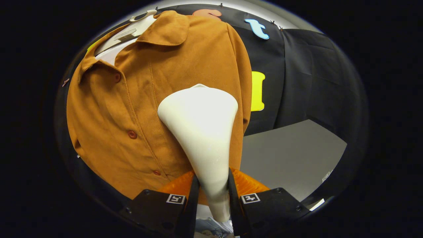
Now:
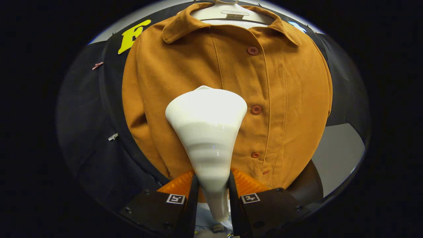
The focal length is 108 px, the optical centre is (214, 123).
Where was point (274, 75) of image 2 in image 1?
[139, 96]
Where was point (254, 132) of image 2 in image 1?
[140, 153]
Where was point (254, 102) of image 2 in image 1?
[127, 127]
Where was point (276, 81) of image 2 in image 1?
[141, 102]
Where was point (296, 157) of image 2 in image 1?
hidden
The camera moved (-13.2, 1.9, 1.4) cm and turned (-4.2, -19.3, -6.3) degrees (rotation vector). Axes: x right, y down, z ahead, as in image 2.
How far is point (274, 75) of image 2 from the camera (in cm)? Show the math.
In image 1: (139, 96)
Lens distortion: too large to triangulate
Estimated depth ≈ 11.7 cm
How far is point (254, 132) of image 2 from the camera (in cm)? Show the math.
In image 1: (140, 153)
Lens distortion: too large to triangulate
Estimated depth ≈ 15.8 cm
